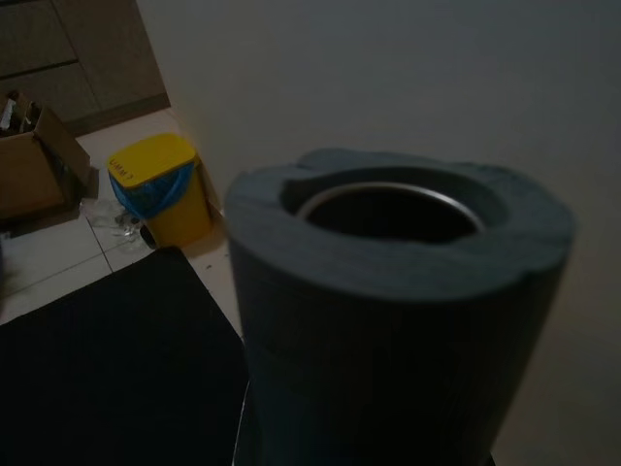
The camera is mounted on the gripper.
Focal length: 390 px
Query: Distance from camera: which is greater, the point at x=290, y=75 or the point at x=110, y=283?
Result: point at x=110, y=283
Query: For this image, determine the depth of the point at x=130, y=174. Use cm. A rough figure will do. Leave out the unit.
Result: 101
Query: What's the range from the camera to the point at x=35, y=277, in cm? A rough figure will do. Leave out the unit.
Result: 110
